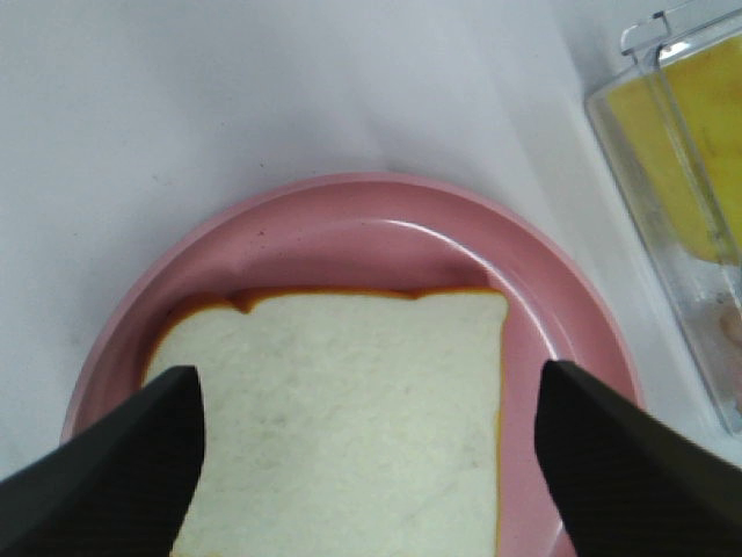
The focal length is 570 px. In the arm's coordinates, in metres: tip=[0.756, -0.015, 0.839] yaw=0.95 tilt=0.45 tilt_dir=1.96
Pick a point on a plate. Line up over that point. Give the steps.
Plate: at (375, 231)
Going straight down, the gripper lands at: (305, 345)
Offset right in the image ~ 0.029 m
Offset up in the image ~ 0.042 m
Image right, in the arm's axes = (cos(yaw), sin(yaw)) = (cos(0.95), sin(0.95)) = (0.582, 0.813)
Image up, in the arm's axes = (-sin(yaw), cos(yaw)) = (-0.813, 0.582)
Move = offset right * image right + offset up * image up = 0.029 * (0.582, 0.813) + 0.042 * (-0.813, 0.582) = (-0.017, 0.048) m
New position = tip + move = (0.756, -0.015) + (-0.017, 0.048) = (0.739, 0.033) m
Length of the move = sqrt((-0.017)**2 + 0.048**2) = 0.051 m
Already lined up (within 0.02 m)? 0.051 >= 0.02, so no
